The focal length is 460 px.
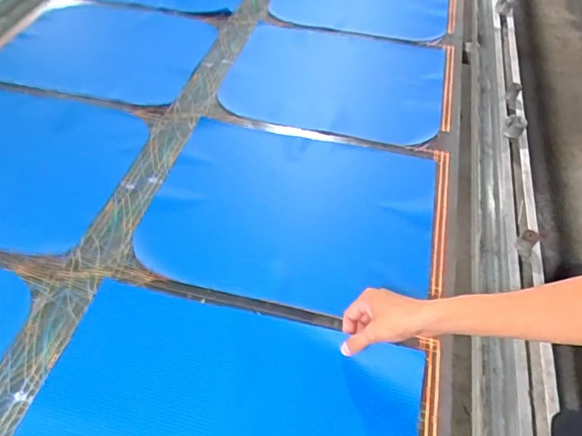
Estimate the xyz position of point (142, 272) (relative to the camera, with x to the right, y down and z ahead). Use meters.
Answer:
(-0.232, 0.084, 0.714)

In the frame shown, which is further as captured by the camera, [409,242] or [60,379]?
[409,242]

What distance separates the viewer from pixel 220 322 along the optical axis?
26.18 inches

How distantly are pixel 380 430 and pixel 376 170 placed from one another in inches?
18.52

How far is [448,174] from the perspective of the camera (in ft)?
2.770

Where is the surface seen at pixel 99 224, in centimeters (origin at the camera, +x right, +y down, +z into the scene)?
(-32.4, 1.1, 77.9)

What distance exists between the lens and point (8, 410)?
0.585 meters

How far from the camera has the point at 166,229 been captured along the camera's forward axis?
2.565 ft

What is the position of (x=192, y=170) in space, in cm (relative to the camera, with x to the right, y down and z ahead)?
(-19.1, -9.1, 88.7)

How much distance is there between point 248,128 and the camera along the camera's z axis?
96.0cm

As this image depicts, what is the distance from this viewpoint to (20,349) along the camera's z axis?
0.639 metres

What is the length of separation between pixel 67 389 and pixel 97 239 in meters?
0.247

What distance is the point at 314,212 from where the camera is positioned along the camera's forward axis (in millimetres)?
830

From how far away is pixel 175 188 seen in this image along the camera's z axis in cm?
84.8

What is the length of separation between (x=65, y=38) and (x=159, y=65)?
11.99 inches

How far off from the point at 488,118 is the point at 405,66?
30.0cm

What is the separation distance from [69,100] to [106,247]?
455mm

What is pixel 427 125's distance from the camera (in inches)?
44.50

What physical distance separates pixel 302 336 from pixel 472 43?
960 millimetres

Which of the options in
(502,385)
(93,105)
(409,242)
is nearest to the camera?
(502,385)

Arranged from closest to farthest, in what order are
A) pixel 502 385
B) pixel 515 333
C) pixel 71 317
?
pixel 515 333, pixel 502 385, pixel 71 317

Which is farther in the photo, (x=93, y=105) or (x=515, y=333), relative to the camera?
(x=93, y=105)
